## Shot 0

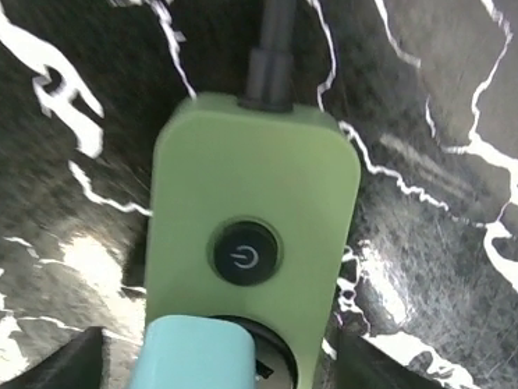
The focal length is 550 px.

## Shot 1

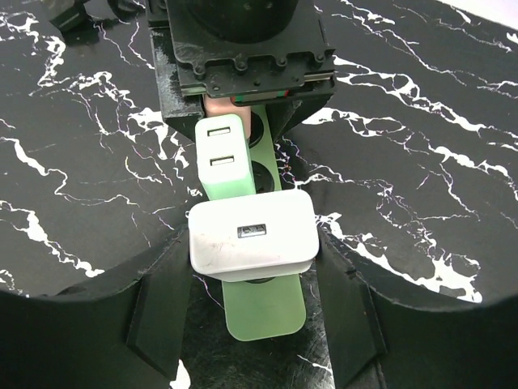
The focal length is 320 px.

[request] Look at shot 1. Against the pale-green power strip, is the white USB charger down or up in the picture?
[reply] up
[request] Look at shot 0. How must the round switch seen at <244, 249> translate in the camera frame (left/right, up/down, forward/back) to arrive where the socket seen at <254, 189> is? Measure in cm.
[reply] 0.2 cm right, then 1.3 cm up, then 0.4 cm back
